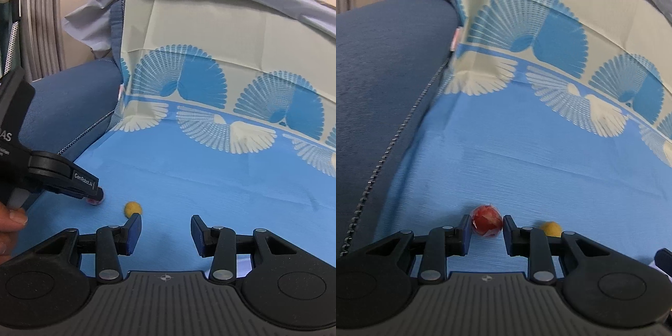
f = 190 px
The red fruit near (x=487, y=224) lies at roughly 14.3 cm from the camera.
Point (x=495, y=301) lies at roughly 4.9 cm from the camera.
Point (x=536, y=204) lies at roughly 22.4 cm from the camera.
